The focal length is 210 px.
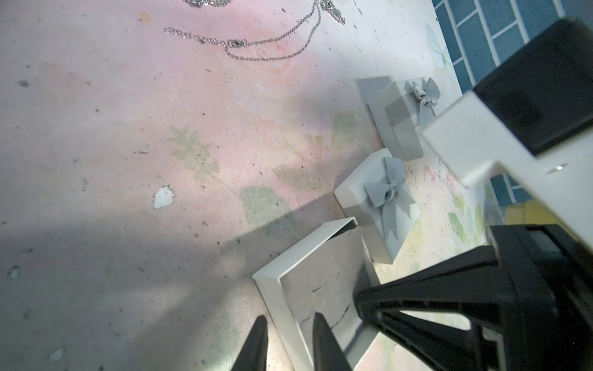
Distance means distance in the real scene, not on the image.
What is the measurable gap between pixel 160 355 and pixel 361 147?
21.0cm

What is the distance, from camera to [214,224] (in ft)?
0.405

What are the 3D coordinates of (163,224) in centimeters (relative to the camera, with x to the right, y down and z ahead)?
(-6.7, 1.3, 11.1)

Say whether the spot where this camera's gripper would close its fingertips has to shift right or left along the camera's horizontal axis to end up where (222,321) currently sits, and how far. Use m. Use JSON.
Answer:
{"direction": "left", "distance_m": 0.038}

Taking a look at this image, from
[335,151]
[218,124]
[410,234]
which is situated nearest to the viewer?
[218,124]

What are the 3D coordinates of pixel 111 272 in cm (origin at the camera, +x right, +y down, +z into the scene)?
(-8.3, 3.2, 9.7)

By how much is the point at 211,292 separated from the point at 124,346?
4.1cm

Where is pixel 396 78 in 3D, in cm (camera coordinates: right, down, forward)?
(14.1, -14.8, 27.4)

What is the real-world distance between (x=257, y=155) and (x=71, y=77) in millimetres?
99

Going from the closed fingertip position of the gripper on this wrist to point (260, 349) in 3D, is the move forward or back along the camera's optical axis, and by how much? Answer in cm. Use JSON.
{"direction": "back", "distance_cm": 2.3}

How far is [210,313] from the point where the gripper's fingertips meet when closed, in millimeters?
48

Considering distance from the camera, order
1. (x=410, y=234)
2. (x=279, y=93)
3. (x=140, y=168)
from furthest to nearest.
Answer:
(x=410, y=234) > (x=279, y=93) > (x=140, y=168)

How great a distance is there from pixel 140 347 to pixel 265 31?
0.702 feet

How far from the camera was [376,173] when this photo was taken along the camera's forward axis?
17.9 cm

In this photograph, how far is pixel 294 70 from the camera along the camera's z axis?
0.593ft

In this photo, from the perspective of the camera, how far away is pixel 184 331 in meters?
0.106

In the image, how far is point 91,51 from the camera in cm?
10.9

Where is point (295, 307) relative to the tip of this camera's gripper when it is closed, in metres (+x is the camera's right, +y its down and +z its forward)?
(0.003, 0.003, 0.014)

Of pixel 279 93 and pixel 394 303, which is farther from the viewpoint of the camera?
pixel 279 93

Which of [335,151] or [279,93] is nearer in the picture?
[279,93]

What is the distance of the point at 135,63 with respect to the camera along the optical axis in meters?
0.118

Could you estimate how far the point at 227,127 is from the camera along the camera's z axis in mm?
139

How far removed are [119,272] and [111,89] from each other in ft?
0.291

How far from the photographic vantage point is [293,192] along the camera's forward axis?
0.157 metres

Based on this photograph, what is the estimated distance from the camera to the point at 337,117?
199 mm

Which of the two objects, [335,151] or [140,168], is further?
[335,151]

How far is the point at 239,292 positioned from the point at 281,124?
0.116m
